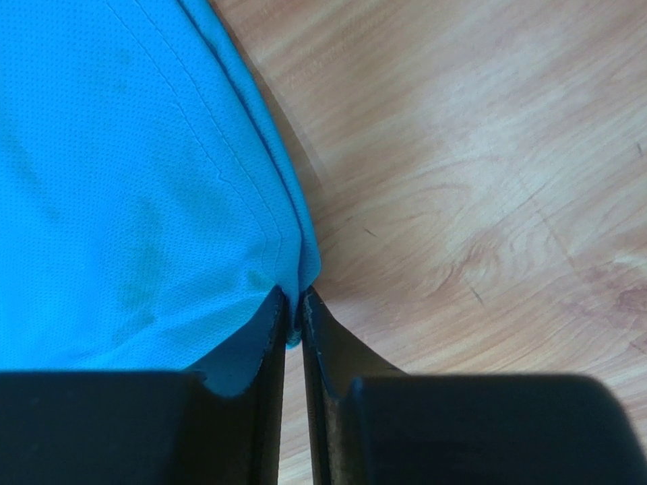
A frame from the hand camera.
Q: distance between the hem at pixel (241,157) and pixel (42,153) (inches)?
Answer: 2.7 in
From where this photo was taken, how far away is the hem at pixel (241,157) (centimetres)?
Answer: 13.0 cm
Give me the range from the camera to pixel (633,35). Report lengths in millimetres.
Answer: 109 mm
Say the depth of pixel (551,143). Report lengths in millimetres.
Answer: 122 mm
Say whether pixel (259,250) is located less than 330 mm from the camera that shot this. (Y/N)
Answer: Y
